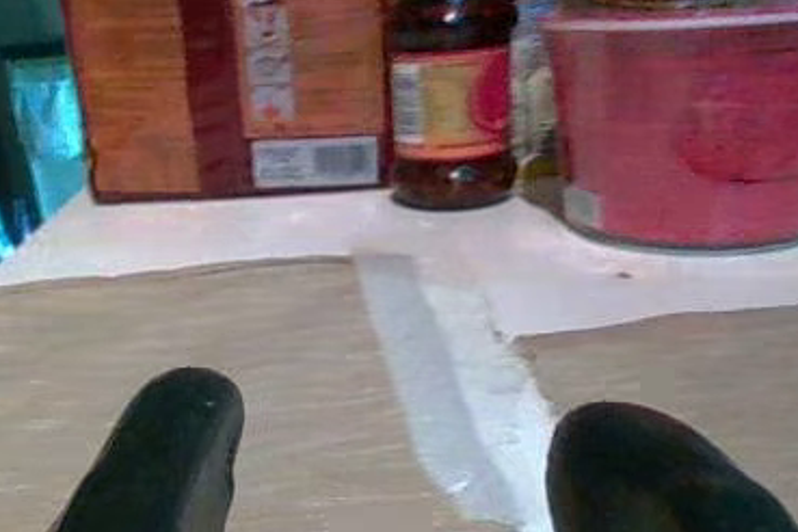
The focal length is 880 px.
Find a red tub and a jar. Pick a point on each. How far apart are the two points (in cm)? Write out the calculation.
Red tub: at (710, 120), depth ≈ 30.1 cm
Jar: at (450, 20), depth ≈ 37.8 cm
Offset across the image ≈ 10.2 cm
Depth offset = 37.8 - 30.1 = 7.7 cm
Total distance = sqrt(offset across the image^2 + depth offset^2) = sqrt(10.2^2 + 7.7^2) = 12.8 cm
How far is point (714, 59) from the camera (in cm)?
29.0
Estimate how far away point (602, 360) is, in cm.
25.1
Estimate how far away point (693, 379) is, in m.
0.234
